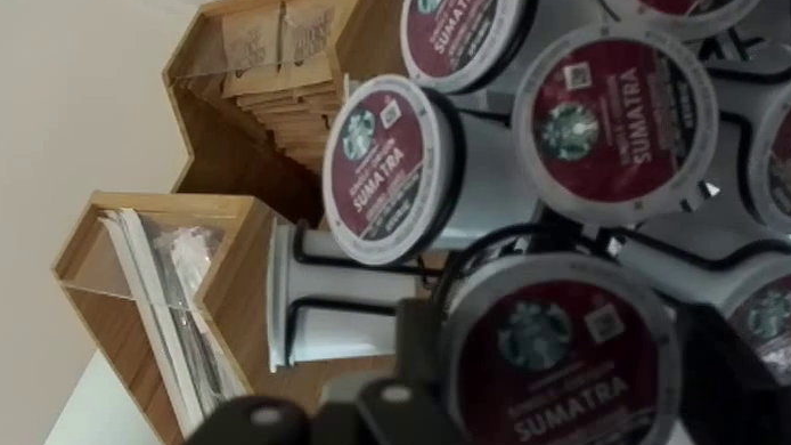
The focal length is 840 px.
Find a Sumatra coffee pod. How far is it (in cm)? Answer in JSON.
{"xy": [560, 346], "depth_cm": 15.2}
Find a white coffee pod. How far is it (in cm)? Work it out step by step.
Pixel: (616, 118)
Edge pixels: (512, 124), (716, 124)
Apparent span = 716 - 512 = 204 px
True span ≈ 4.9 cm
Depth = focal length × true span / apparent span = 840 × 4.9 / 204 = 20.2 cm
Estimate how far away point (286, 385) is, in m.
0.378
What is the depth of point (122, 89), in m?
0.614
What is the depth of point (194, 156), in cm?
53.4
